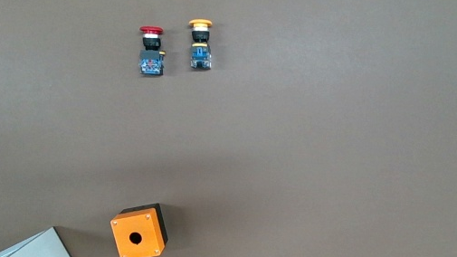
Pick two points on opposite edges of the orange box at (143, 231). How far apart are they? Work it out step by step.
True size ~ 8.5 cm
Opposite edges: (115, 239), (164, 226)
Size in pixels = sqrt((164 - 115)**2 + (239 - 226)**2) = 51 px
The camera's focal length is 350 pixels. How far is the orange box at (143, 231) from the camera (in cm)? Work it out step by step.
Depth = focal length * true size / size in pixels = 350 * 8.5 / 51 = 58.3 cm
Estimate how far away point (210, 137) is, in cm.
63.1
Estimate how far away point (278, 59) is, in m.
0.61
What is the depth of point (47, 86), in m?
0.62
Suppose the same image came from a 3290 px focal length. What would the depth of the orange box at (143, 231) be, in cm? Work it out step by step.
Depth = focal length * true size / size in pixels = 3290 * 8.5 / 51 = 548.3 cm
